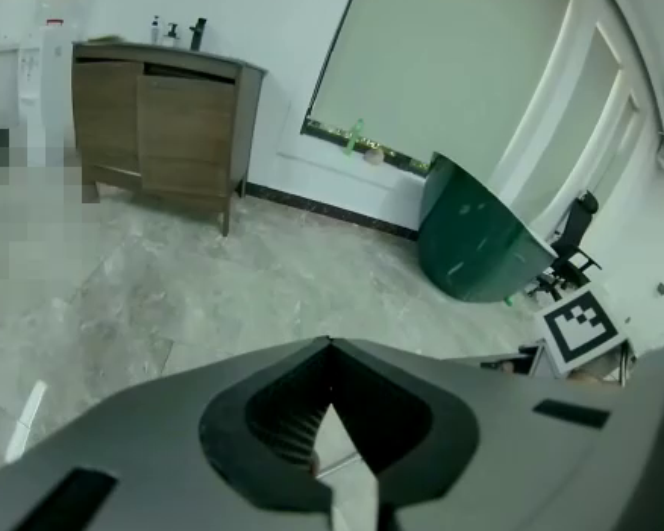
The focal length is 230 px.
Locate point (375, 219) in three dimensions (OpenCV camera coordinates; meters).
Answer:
(0.310, -0.325, 1.593)

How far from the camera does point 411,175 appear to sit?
4.766 ft

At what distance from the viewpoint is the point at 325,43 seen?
2.739 feet

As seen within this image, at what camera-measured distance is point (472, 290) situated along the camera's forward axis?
1277 mm

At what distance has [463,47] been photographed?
3.082ft

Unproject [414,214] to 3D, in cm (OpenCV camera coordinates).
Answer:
(60.9, -36.1, 159.7)

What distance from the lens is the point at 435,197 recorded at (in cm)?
114.1

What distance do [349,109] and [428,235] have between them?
921 millimetres

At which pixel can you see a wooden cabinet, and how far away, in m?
[159, 132], 0.649 m

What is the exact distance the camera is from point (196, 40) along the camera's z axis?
68.8 centimetres

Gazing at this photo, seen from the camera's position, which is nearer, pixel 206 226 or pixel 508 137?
pixel 206 226

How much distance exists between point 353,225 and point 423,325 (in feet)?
2.694

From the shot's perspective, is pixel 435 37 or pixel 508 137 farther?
pixel 508 137

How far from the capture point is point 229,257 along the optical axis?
38.10 inches

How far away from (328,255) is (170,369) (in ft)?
2.886

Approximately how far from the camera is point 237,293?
0.855m

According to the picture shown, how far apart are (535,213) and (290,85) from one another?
2607 millimetres
